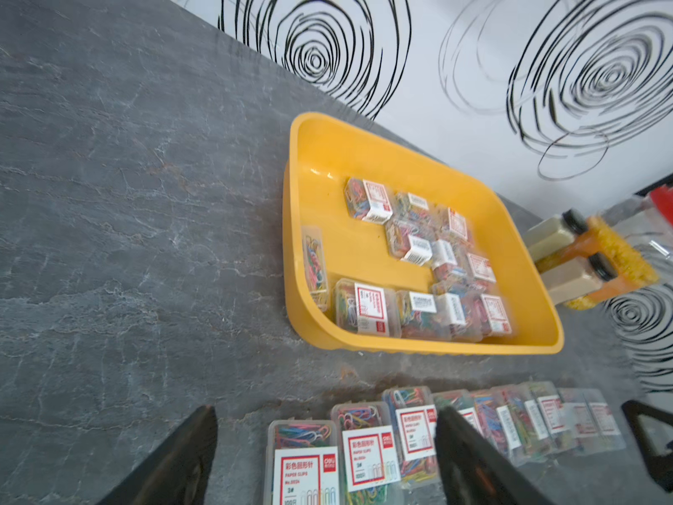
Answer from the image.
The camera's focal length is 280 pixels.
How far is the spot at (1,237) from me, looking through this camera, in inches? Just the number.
7.4
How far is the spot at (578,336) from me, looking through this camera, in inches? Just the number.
20.4
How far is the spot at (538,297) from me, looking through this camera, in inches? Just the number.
15.0
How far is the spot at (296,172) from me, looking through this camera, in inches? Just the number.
10.1
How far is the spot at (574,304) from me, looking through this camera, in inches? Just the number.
20.6
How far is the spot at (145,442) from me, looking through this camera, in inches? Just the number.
7.0
